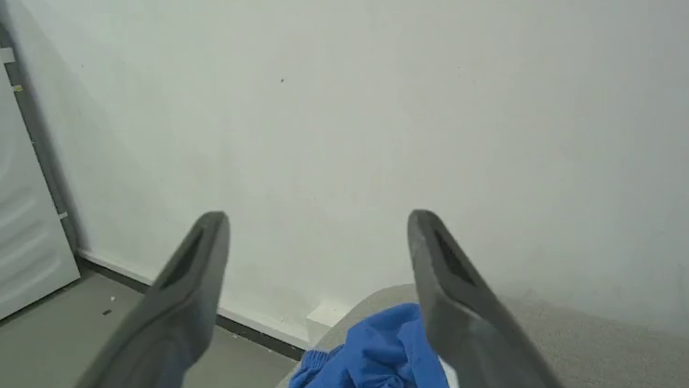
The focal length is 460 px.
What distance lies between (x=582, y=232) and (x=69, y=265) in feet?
4.14

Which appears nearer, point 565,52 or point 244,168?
point 565,52

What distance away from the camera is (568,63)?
438mm

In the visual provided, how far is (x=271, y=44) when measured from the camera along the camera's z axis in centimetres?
62.9

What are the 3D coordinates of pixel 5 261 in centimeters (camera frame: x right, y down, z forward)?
(-85.1, 17.1, 112.8)

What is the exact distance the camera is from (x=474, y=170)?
548 millimetres

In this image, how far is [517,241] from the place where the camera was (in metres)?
0.56

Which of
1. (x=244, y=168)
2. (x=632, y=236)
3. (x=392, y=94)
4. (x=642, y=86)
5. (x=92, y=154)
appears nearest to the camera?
(x=642, y=86)

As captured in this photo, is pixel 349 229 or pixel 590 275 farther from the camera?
pixel 349 229

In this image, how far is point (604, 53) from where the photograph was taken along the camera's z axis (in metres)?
0.41

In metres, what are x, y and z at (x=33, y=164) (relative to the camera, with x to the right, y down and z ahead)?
(-0.774, -0.073, 1.110)

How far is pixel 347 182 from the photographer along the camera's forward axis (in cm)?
66.5

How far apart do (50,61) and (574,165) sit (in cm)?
109.0

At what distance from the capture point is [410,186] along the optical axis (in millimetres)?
609

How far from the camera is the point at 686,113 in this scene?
402mm

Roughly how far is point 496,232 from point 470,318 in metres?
0.52

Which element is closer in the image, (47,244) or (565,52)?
(565,52)

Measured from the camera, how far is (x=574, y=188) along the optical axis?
491 millimetres

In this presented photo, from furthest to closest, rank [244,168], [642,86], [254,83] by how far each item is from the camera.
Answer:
[244,168]
[254,83]
[642,86]

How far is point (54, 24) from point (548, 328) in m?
1.06

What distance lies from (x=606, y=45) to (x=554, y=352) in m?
0.28

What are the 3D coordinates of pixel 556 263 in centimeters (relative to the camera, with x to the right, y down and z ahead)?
(24.6, 8.0, 54.3)

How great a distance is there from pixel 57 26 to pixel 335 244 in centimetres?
75.6
